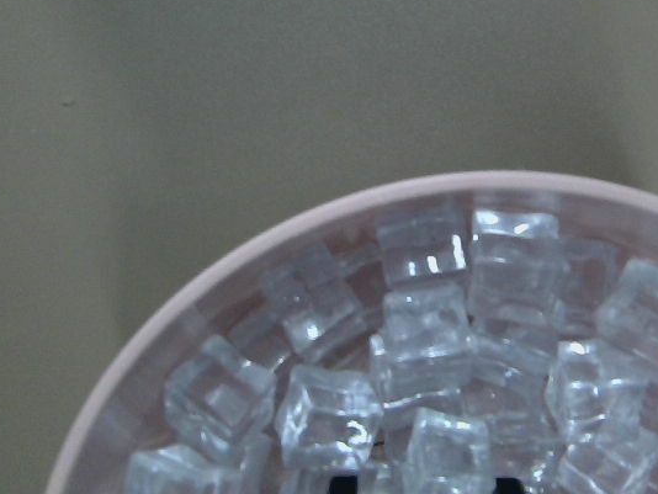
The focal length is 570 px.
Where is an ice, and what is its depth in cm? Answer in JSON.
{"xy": [217, 394], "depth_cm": 15.4}
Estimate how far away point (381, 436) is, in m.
0.170
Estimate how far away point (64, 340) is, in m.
0.219
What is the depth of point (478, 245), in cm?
14.4
